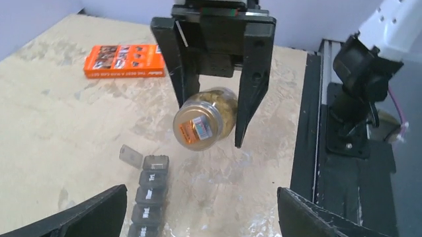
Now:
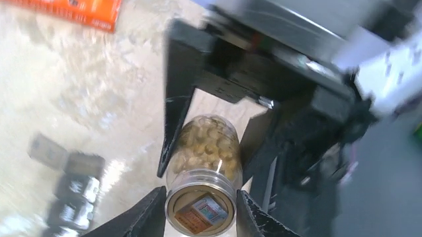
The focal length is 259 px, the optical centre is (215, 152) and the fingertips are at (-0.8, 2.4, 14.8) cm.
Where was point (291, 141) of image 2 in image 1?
[258, 74]
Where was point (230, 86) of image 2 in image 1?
[214, 58]
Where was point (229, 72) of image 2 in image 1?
[206, 46]
